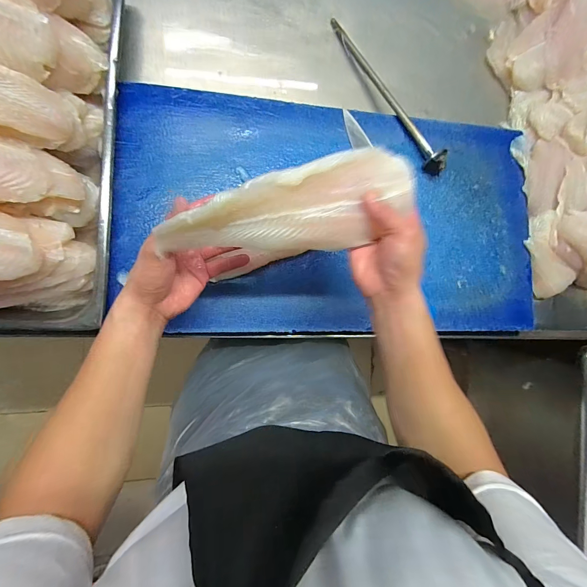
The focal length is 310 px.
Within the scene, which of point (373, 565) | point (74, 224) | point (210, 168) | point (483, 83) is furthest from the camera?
point (483, 83)

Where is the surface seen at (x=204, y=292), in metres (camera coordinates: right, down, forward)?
(-0.132, -0.002, 0.465)

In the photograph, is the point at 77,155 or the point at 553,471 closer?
the point at 77,155

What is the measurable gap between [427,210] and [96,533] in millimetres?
616

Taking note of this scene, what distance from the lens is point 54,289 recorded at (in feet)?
1.367

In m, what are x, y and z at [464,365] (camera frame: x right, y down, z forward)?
(0.517, 0.218, 0.942)

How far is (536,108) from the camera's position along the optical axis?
0.582 meters

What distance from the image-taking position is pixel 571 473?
0.671 metres

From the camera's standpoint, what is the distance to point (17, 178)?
0.347 metres

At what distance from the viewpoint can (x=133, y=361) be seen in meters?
0.329

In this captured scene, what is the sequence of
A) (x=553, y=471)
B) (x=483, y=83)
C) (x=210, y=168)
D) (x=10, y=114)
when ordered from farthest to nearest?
(x=553, y=471) → (x=483, y=83) → (x=210, y=168) → (x=10, y=114)

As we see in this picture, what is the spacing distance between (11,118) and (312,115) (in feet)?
1.305

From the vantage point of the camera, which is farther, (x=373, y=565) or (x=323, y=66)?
(x=323, y=66)

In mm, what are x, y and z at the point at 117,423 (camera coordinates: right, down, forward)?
(-179, 132, 315)

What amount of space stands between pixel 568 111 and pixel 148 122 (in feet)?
2.374

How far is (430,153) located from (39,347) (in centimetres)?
147.5

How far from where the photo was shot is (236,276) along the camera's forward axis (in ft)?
1.559

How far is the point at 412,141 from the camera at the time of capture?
1.745 ft

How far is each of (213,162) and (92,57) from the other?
19.4 cm

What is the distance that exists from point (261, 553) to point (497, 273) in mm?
566

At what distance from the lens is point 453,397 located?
1.118 feet

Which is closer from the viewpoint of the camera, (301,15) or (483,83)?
(301,15)

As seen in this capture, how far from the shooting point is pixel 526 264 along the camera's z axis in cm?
56.0
